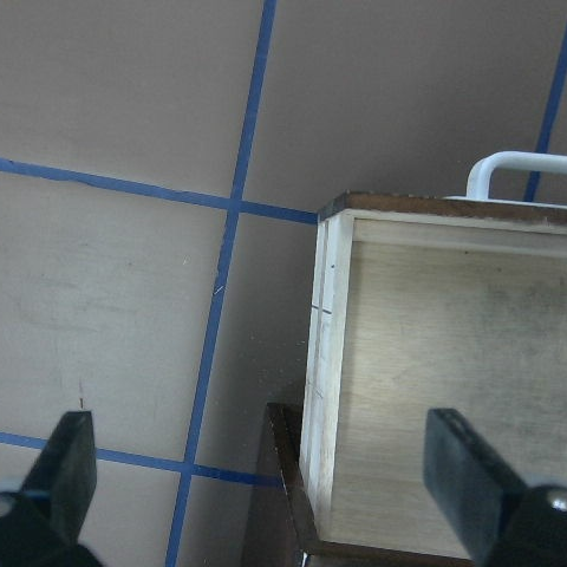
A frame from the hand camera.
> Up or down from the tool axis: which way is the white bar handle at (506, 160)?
up
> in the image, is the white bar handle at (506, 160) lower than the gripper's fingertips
no
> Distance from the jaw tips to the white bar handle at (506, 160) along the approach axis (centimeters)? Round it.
22 centimeters
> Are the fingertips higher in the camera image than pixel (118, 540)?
yes
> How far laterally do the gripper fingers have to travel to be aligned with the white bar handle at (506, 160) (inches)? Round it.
right 7 inches
